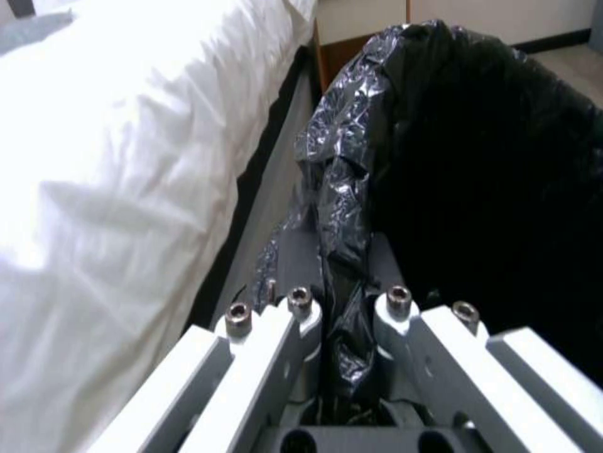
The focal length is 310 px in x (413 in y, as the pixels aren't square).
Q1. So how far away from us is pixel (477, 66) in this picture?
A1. 14.9cm

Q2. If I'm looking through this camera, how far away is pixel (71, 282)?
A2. 26.4cm

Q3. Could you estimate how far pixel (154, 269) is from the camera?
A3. 34.8cm

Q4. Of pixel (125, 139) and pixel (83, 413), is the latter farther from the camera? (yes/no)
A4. no

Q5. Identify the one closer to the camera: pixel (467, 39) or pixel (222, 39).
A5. pixel (467, 39)

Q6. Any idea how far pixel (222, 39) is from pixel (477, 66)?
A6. 51.8cm

